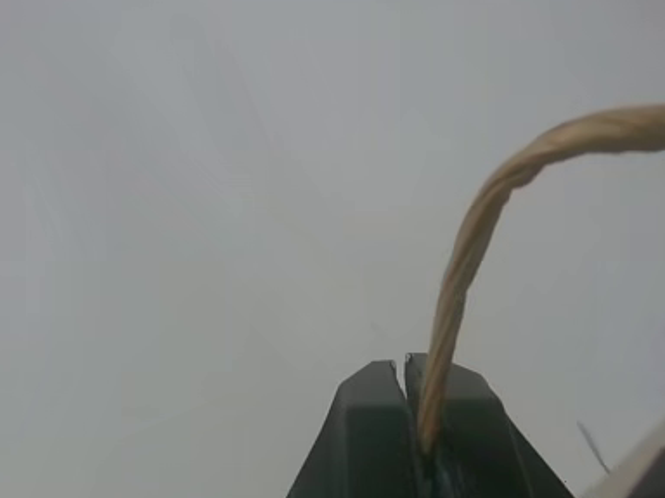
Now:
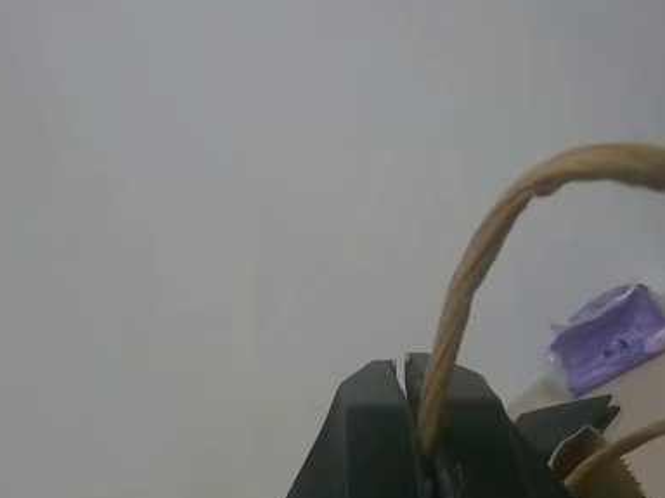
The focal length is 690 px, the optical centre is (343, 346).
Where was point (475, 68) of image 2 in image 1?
[580, 98]
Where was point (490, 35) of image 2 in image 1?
[594, 63]
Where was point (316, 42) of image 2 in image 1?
[419, 93]
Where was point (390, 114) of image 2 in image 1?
[498, 155]
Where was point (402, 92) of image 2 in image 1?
[508, 131]
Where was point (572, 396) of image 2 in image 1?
out of view
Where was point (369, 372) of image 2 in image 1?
on the gripper
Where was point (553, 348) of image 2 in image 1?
out of view
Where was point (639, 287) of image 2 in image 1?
out of view
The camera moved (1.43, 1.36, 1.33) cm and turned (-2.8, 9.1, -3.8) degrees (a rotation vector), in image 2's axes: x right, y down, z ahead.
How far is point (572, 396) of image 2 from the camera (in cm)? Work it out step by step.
In image 1: out of view, so can't triangulate
Estimated depth: about 69.1 cm
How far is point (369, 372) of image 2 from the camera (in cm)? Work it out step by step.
In image 1: it moves with the camera, so can't triangulate
Estimated depth: about 8.3 cm
